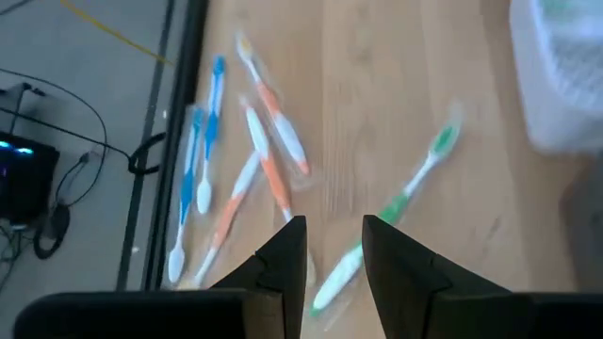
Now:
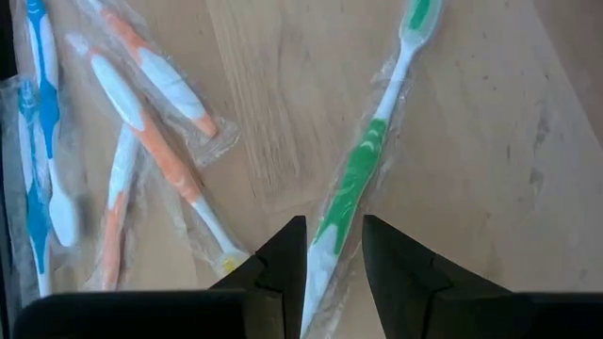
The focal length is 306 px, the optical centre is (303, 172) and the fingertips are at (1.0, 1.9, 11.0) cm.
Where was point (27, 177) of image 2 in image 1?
[187, 165]
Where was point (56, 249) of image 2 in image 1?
[194, 212]
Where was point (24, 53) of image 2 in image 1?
[204, 91]
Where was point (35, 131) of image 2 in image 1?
[198, 140]
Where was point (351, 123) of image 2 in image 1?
[387, 194]
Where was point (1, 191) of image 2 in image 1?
[171, 169]
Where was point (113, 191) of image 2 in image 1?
[236, 188]
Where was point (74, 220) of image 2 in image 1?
[209, 199]
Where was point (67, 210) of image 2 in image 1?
[207, 192]
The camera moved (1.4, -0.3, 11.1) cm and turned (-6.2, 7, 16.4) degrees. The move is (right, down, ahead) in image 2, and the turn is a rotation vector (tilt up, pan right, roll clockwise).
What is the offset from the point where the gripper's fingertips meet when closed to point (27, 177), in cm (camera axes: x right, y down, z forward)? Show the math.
Same point in image 1: (187, 165)
Lens distortion: small
With the camera's turn undone = (187, 165) rotated by (6.2, -7, -16.4) degrees = (140, 171)
Disparity in x = 140 - 27 = 113 px
Pixels from centre = 140 - 303 = -163 px
Depth = (focal length * move right - pixels from centre * move ahead) / disparity = (306 * 1.4 - (-163) * 11.1) / 113 = (428.4 - (-1809.3)) / 113 = 2237.7 / 113 = 19.8 cm
Right of the camera ~ -18.1 cm
Down from the camera ~ 0.3 cm
Offset = (right, down, depth) - fingertips = (-18.1, 0.3, 19.8) - (1.0, 1.9, 11.0) = (-19.1, -1.6, 8.8) cm
Between the fingers? no
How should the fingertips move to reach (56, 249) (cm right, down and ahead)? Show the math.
Same point in image 1: (194, 212)
Lens distortion: small
With the camera's turn undone = (194, 212) rotated by (6.2, -7, -16.4) degrees = (164, 216)
Disparity in x = 164 - 56 = 108 px
Pixels from centre = 164 - 303 = -139 px
Depth = (focal length * move right - pixels from centre * move ahead) / disparity = (306 * 1.4 - (-139) * 11.1) / 108 = (428.4 - (-1542.9)) / 108 = 1971.3 / 108 = 18.3 cm
Right of the camera ~ -15.0 cm
Down from the camera ~ 4.6 cm
Offset = (right, down, depth) - fingertips = (-15.0, 4.6, 18.3) - (1.0, 1.9, 11.0) = (-16.0, 2.7, 7.3) cm
Between the fingers? no
